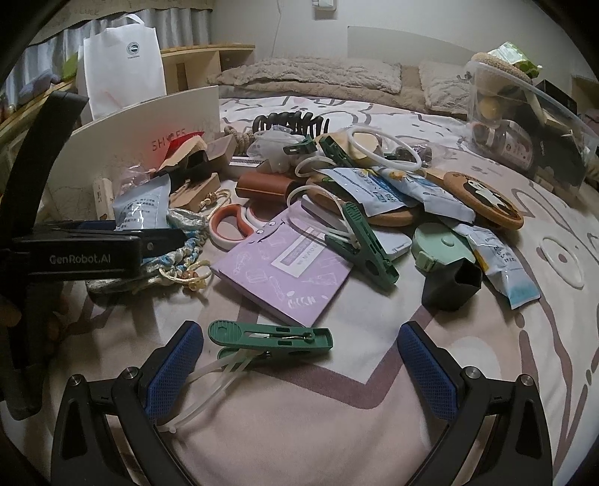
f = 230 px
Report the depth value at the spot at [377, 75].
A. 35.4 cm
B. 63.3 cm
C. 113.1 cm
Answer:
B. 63.3 cm
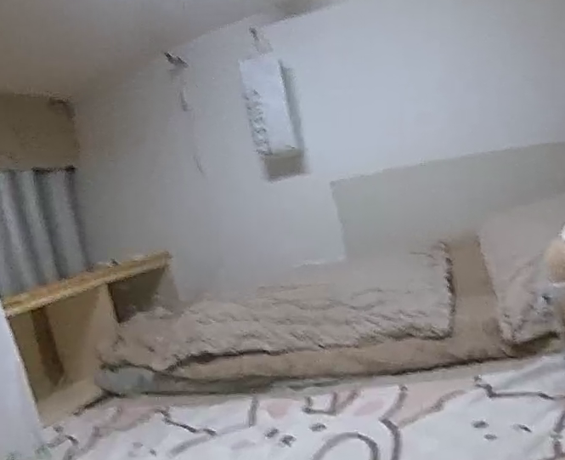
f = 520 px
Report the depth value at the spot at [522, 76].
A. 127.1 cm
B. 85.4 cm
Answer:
A. 127.1 cm
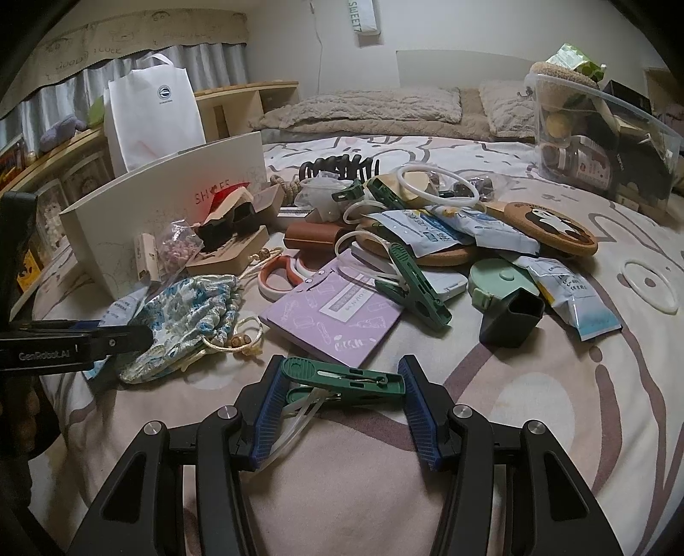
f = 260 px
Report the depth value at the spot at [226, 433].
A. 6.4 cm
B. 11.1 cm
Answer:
A. 6.4 cm
